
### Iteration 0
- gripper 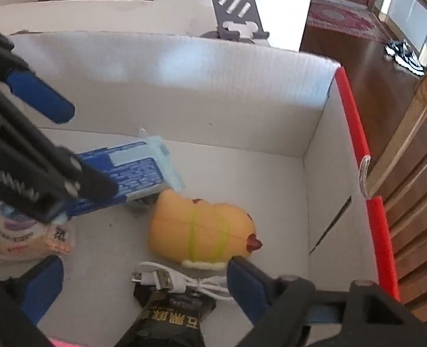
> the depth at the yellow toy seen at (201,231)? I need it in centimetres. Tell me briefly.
21.4 centimeters.

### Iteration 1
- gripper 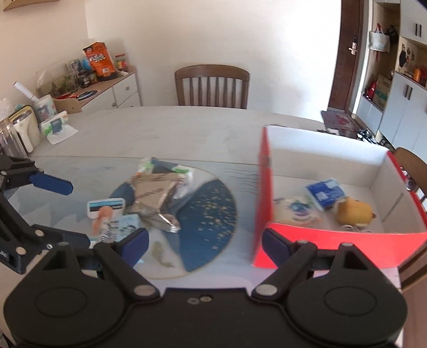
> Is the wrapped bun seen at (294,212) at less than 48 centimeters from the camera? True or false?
True.
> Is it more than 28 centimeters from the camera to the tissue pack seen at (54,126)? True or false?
True.
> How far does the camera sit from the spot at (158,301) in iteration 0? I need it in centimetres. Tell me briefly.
I'd estimate 19.1 centimeters.

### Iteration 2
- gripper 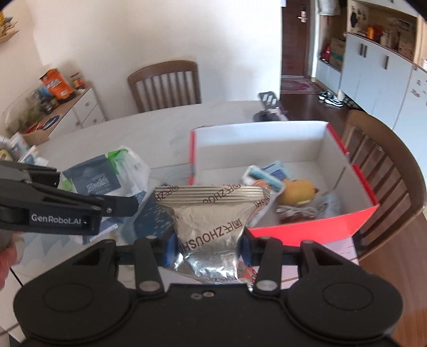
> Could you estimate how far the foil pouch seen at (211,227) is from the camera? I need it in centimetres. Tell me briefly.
Its depth is about 12.1 centimeters.
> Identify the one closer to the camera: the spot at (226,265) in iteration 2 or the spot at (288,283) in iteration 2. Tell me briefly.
The spot at (226,265) in iteration 2 sits closer.
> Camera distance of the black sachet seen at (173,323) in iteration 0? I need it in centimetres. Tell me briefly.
Maybe 17.5 centimeters.
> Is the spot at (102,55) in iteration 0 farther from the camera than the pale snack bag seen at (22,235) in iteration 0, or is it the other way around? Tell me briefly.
I think the spot at (102,55) in iteration 0.
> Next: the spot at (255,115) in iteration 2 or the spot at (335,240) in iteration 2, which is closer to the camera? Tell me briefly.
The spot at (335,240) in iteration 2 is nearer.
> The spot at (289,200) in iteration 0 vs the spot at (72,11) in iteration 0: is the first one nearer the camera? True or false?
True.
